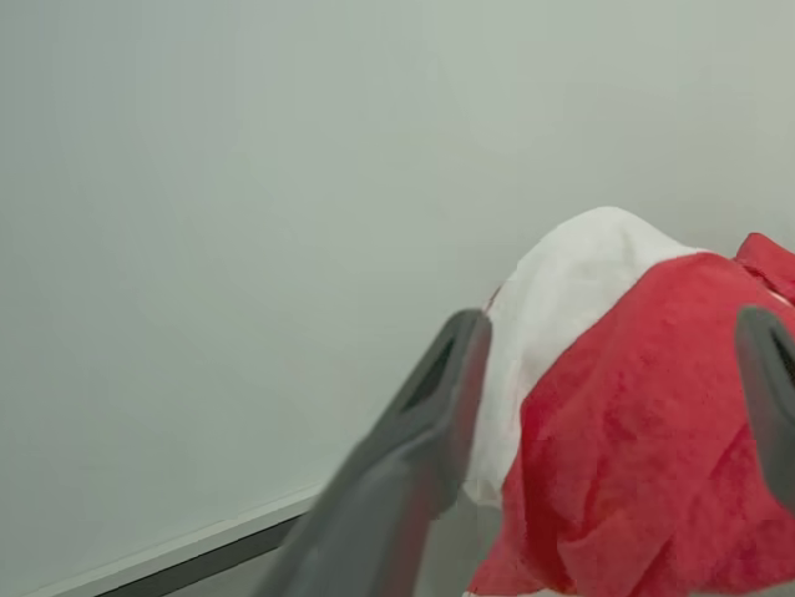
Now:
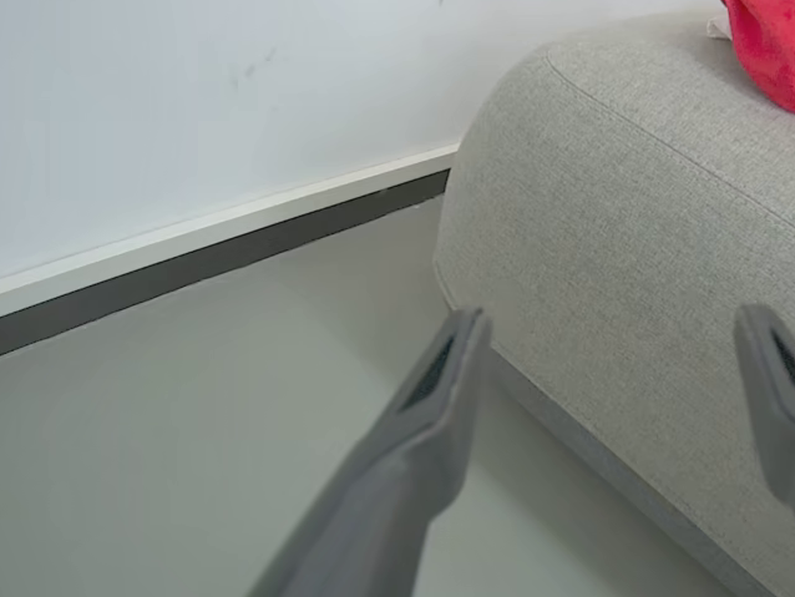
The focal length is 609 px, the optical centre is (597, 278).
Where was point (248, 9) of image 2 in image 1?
[367, 369]
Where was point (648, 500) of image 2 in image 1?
out of view
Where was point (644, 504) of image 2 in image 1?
out of view
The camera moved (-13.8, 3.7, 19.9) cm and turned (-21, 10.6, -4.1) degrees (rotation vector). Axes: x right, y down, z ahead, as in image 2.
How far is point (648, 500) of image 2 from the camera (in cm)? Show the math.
Same point in image 1: out of view, so can't triangulate
Estimated depth ≈ 47.2 cm
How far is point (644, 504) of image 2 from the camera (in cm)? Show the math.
Same point in image 1: out of view, so can't triangulate
Estimated depth ≈ 47.8 cm
